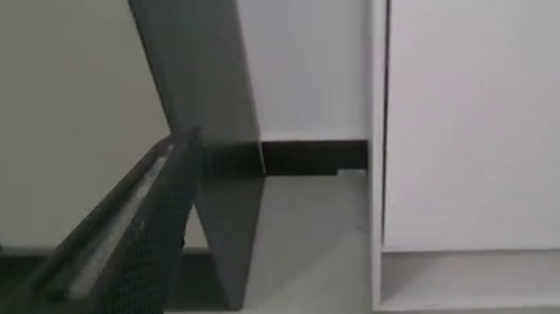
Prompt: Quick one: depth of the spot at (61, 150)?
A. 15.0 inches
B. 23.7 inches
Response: B. 23.7 inches

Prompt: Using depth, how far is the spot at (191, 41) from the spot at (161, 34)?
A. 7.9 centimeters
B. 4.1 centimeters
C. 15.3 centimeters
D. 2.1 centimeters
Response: A. 7.9 centimeters

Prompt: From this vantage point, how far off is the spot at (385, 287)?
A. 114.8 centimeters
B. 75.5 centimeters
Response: B. 75.5 centimeters

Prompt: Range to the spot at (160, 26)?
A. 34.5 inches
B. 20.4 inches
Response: B. 20.4 inches

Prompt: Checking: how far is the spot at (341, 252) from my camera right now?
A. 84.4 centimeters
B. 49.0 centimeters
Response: A. 84.4 centimeters

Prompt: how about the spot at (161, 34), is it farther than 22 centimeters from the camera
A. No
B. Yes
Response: B. Yes

